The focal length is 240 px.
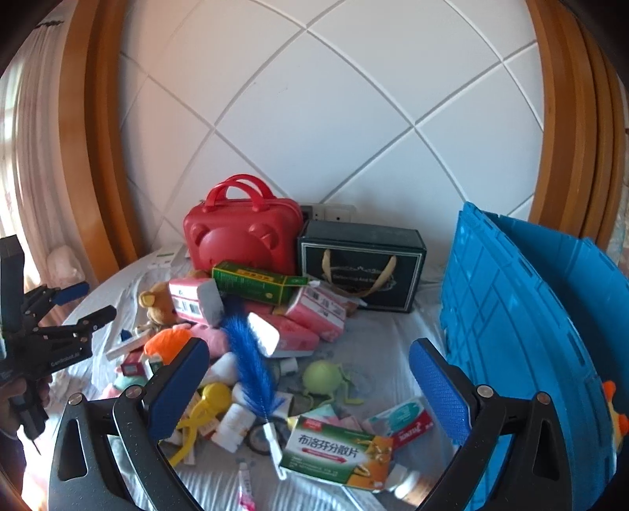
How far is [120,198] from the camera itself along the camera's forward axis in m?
0.702

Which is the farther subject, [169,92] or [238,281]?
[169,92]

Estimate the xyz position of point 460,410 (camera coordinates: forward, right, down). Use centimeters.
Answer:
(6.1, 5.2, 4.9)

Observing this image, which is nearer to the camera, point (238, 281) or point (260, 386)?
point (260, 386)

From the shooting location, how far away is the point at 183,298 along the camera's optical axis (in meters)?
0.433

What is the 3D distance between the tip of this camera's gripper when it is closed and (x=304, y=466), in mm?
239

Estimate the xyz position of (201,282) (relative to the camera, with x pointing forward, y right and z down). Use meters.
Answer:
(0.418, -0.199, 0.027)

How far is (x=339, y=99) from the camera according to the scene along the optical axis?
1.761 feet

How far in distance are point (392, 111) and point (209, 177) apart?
1.975 feet

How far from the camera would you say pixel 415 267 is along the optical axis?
48.9 centimetres

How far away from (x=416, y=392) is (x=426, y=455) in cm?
13.1

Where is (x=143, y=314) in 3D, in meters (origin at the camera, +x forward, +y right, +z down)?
(0.541, -0.453, 0.126)

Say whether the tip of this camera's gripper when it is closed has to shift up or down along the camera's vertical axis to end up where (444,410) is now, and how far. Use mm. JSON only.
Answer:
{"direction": "down", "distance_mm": 19}

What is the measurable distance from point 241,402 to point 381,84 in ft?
2.562

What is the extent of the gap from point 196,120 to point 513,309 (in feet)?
2.917

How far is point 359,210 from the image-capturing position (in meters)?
0.702

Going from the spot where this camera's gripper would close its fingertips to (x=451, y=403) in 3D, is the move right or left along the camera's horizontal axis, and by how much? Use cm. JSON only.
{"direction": "right", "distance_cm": 5.1}

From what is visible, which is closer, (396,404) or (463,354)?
(463,354)

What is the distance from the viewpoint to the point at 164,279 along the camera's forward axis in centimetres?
69.0

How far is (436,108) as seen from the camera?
490mm

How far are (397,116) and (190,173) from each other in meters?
0.684

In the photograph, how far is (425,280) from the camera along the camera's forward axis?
0.655m

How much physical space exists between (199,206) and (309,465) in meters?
0.576

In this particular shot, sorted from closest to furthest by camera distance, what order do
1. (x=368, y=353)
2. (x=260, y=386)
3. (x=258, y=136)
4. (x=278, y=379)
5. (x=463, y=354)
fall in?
(x=463, y=354) < (x=260, y=386) < (x=278, y=379) < (x=368, y=353) < (x=258, y=136)

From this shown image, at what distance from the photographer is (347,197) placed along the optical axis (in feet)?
2.259

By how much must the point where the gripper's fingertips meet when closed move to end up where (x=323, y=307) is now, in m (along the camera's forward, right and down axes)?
(0.354, 0.027, 0.043)

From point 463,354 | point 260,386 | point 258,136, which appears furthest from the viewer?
point 258,136
